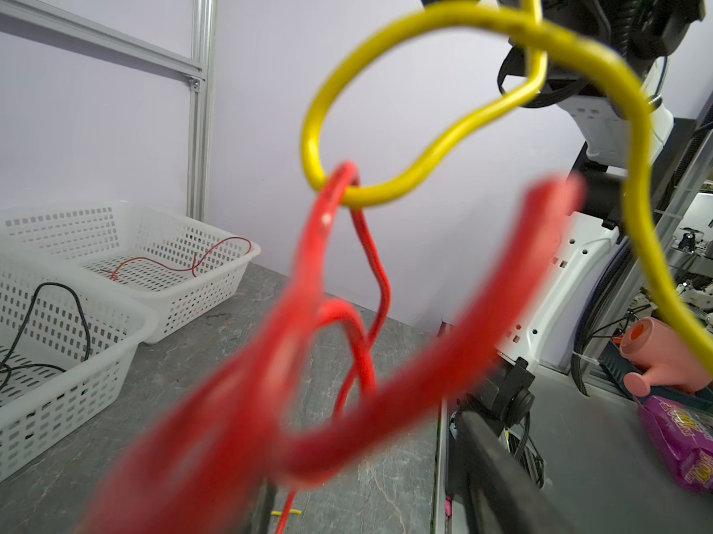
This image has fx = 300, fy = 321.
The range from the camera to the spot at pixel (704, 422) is 19.6 in.
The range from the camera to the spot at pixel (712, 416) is 20.3 in.
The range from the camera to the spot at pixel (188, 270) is 25.2 in.
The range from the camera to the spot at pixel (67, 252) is 22.3 in.
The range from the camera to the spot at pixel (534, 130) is 23.2 in.
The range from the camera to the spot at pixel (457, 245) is 27.2 in.
